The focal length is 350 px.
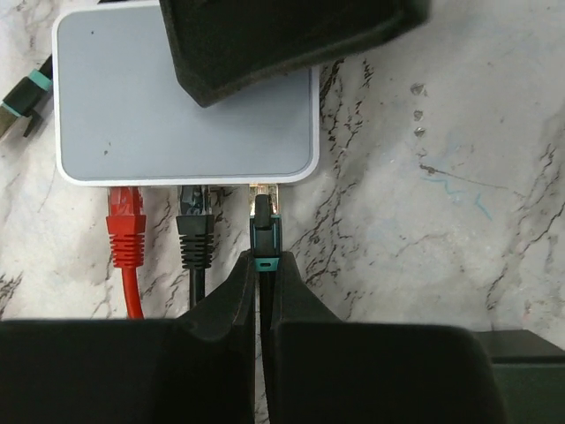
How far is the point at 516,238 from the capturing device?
14.2 centimetres

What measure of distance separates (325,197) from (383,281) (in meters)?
0.044

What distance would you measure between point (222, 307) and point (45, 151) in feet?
0.469

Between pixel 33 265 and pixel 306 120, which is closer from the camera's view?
pixel 306 120

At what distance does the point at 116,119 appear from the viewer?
13.2cm

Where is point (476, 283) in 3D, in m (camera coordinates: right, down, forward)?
(0.080, 0.028, 0.144)

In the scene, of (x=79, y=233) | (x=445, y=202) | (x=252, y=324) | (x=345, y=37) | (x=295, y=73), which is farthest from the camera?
(x=79, y=233)

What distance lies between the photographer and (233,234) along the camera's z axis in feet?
0.515

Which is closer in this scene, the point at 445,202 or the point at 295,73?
the point at 295,73

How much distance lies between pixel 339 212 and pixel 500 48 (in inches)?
3.81

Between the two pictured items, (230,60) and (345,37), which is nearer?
(345,37)

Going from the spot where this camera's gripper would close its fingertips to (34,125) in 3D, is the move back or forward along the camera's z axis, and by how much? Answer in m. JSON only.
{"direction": "forward", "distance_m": 0.021}

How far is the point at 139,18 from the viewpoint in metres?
0.129

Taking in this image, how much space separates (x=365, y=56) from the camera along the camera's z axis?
15.1 cm

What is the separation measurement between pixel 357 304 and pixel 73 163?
5.10 inches

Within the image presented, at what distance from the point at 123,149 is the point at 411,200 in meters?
0.119

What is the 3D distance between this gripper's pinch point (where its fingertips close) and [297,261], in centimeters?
1.3

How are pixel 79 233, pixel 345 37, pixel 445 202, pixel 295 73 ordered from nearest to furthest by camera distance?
pixel 345 37 < pixel 295 73 < pixel 445 202 < pixel 79 233

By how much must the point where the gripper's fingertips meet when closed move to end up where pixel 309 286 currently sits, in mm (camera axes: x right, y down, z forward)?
(17, 12, 3)

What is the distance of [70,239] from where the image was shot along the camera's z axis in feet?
0.547

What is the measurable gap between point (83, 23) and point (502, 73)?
6.71 inches

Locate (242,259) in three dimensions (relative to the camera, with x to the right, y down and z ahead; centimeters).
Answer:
(-1.6, 1.6, 13.2)

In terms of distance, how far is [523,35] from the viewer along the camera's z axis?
0.144 metres

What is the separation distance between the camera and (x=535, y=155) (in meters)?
0.142

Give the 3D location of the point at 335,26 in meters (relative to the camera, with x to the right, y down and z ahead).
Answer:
(0.010, -0.038, 0.069)

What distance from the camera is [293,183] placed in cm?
15.4

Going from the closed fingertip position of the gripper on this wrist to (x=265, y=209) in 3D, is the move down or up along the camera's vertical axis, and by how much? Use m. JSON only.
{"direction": "up", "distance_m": 0.021}
